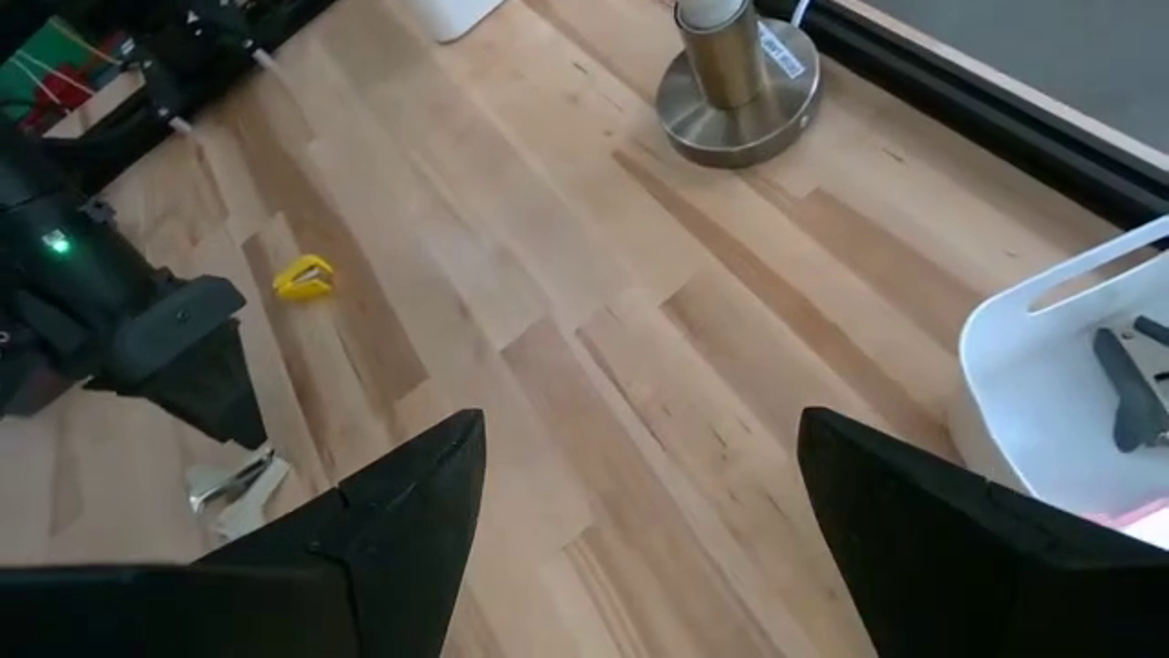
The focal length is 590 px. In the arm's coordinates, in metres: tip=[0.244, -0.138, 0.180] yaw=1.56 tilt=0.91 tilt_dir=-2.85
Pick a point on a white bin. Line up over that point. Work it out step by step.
White bin: at (1060, 348)
Going straight down, the gripper lands at: (766, 555)
Error right in the picture ≈ 0.136 m
Error up in the picture ≈ 0.078 m
Picture right, in the arm's axes = (cos(yaw), sin(yaw)) = (cos(1.56), sin(1.56)) = (0.011, 1.000)
Picture up, in the arm's axes = (-sin(yaw), cos(yaw)) = (-1.000, 0.011)
Move = error right × picture right + error up × picture up = 0.136 × (0.011, 1.000) + 0.078 × (-1.000, 0.011) = (-0.077, 0.137) m
New position = tip + move = (0.244, -0.138) + (-0.077, 0.137) = (0.167, -0.001) m
Distance to move = √((-0.077)² + 0.137²) = 0.157 m
Already lined up (within 0.02 m)? 0.157 ≥ 0.02, so no
